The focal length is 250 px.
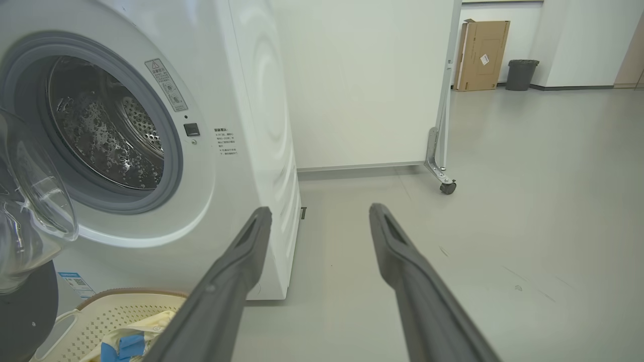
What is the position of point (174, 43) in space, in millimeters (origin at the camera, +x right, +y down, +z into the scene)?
(-197, -185, 333)

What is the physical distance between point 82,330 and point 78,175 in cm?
32.0

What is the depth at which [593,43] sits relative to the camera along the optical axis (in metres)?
2.271

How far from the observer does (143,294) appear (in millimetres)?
525

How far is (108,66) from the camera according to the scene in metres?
0.355

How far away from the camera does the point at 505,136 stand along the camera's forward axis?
1.457m

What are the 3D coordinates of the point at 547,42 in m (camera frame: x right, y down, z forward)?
(2.314, -1.403, 2.435)

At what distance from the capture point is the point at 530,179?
3.365ft

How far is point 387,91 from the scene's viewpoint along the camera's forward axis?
0.972m

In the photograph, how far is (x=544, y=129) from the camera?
1522mm

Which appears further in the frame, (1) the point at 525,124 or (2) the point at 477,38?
(2) the point at 477,38

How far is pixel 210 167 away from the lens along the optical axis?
43.5 centimetres

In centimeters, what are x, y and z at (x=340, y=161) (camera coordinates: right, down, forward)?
(9.0, -8.3, 112.2)

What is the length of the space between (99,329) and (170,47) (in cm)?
60.0

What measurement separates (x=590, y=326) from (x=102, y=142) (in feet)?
3.667

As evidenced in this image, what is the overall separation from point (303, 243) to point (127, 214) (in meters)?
0.477

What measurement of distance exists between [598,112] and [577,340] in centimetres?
213.1

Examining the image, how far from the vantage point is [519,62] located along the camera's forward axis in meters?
2.468

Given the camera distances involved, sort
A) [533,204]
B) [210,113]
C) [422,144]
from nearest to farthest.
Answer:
[210,113], [533,204], [422,144]

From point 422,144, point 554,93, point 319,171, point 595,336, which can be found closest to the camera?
point 595,336

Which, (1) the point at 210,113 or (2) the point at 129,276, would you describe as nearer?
(1) the point at 210,113

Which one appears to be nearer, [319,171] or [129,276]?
[129,276]

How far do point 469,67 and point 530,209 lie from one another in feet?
7.082
